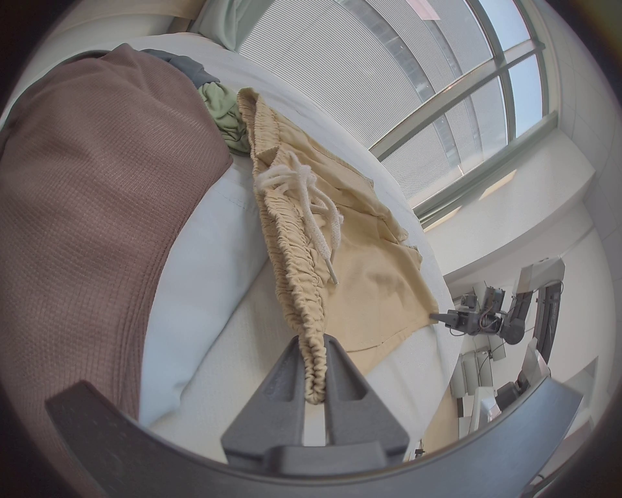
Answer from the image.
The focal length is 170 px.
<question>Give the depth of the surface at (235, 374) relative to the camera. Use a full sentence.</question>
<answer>The surface at (235, 374) lies at roughly 3.5 inches from the camera.</answer>
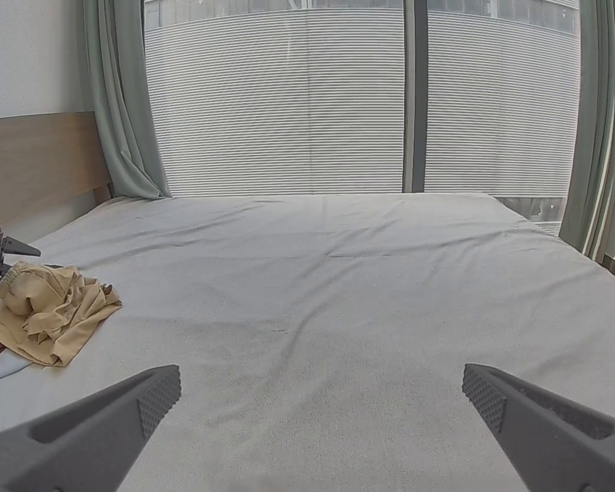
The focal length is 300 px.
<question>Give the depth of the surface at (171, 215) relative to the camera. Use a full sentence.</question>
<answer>The surface at (171, 215) lies at roughly 47.2 inches from the camera.</answer>
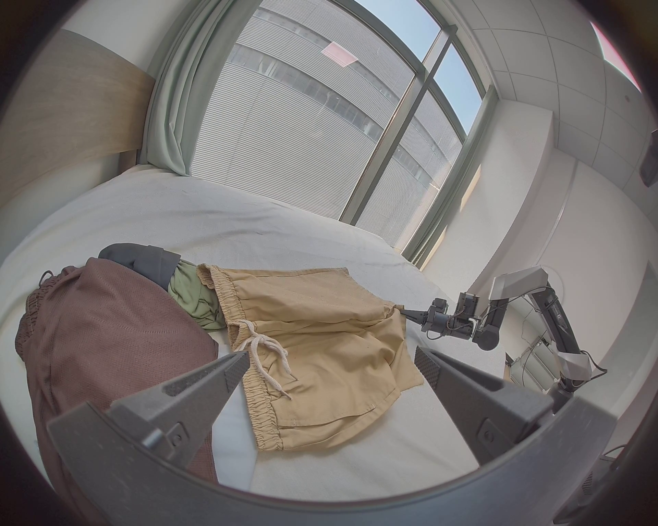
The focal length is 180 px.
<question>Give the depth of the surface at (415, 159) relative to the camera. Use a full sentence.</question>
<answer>The surface at (415, 159) lies at roughly 58.6 inches from the camera.</answer>
